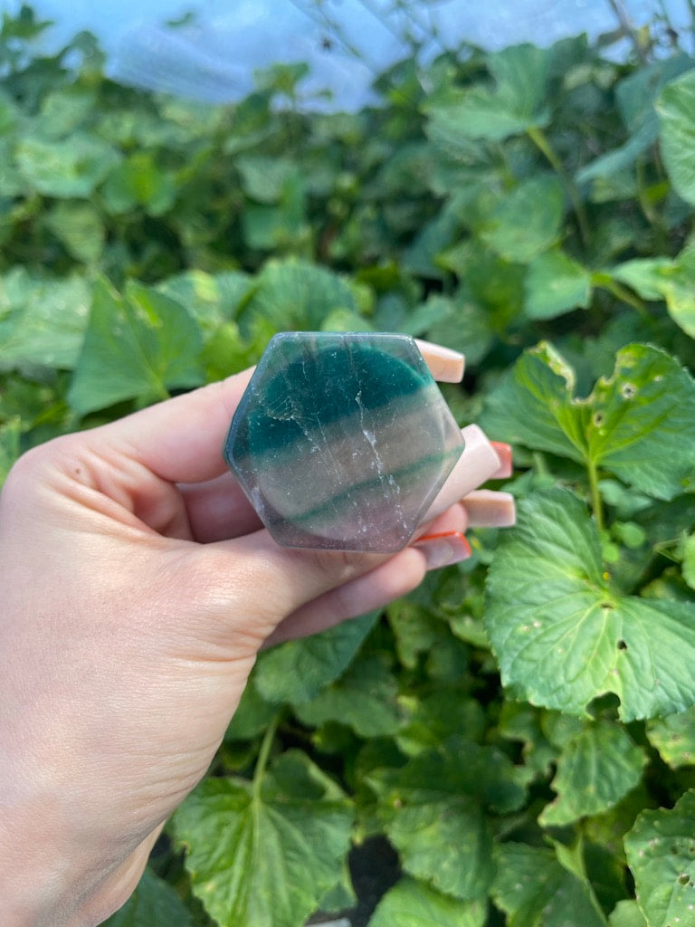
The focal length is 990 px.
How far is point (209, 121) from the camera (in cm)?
62.9
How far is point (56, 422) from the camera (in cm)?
42.6
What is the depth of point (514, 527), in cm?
31.2
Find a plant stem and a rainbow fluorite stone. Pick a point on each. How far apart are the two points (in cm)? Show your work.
Plant stem: at (566, 180), depth ≈ 46.8 cm
Rainbow fluorite stone: at (342, 439), depth ≈ 25.8 cm
Gap in the image plane ≈ 16.5 cm
Depth gap = 46.8 - 25.8 = 21.0 cm
Distance = √(gap in the image plane² + depth gap²) = √(16.5² + 21.0²) = 26.7 cm
